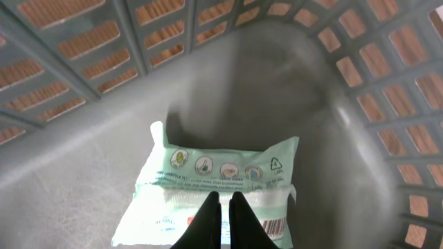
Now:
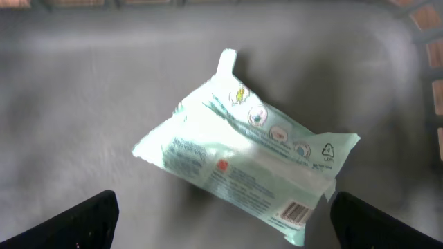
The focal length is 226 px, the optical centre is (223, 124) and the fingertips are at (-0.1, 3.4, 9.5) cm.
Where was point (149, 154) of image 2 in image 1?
[127, 239]
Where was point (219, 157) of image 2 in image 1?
[186, 216]
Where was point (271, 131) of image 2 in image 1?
[222, 171]
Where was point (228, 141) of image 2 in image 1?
[186, 201]
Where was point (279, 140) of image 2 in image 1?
[230, 175]
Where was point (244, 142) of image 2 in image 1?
[201, 195]
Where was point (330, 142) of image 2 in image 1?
[274, 156]
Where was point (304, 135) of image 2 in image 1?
[252, 157]
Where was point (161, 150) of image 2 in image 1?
[135, 233]
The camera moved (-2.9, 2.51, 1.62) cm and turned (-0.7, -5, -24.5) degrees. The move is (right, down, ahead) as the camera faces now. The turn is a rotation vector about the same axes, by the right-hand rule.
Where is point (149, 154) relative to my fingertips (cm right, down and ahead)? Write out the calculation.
Match in image 1: (127, 239)
Lens distortion: small
Corrected for the turn = (127, 239) rotated by (0.7, 5, 24.5) degrees = (113, 187)
Parallax in x = 113 - 149 = -36 px
Pixels from centre = 113 - 223 = -110 px
Depth = (focal length * move right - pixels from centre * move ahead) / parallax = (226 * (-2.9) - (-110) * 1.62) / (-36) = (-655.4 - (-178.2)) / (-36) = -477.2 / (-36) = 13.3 cm
Right of the camera = (x - centre x) * depth / focal length = (149 - 223) * 13.3 / 226 = -4.4 cm
Down from the camera = (y - centre y) * depth / focal length = (154 - 124) * 13.3 / 226 = 1.8 cm
From the fingertips = (right, down, depth) - fingertips = (-4.4, 1.8, 13.3) - (-0.1, 3.4, 9.5) = (-4.3, -1.6, 3.8) cm
Between the fingers? no
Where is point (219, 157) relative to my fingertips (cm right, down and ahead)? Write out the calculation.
Match in image 1: (186, 216)
Lens distortion: small
Corrected for the turn = (186, 216) rotated by (0.7, 5, 24.5) degrees = (172, 192)
Parallax in x = 172 - 219 = -47 px
Pixels from centre = 172 - 223 = -51 px
Depth = (focal length * move right - pixels from centre * move ahead) / parallax = (226 * (-2.9) - (-51) * 1.62) / (-47) = (-655.4 - (-82.62)) / (-47) = -572.78 / (-47) = 12.2 cm
Right of the camera = (x - centre x) * depth / focal length = (219 - 223) * 12.2 / 226 = -0.2 cm
Down from the camera = (y - centre y) * depth / focal length = (157 - 124) * 12.2 / 226 = 1.8 cm
From the fingertips = (right, down, depth) - fingertips = (-0.2, 1.8, 12.2) - (-0.1, 3.4, 9.5) = (-0.1, -1.6, 2.7) cm
Between the fingers? no
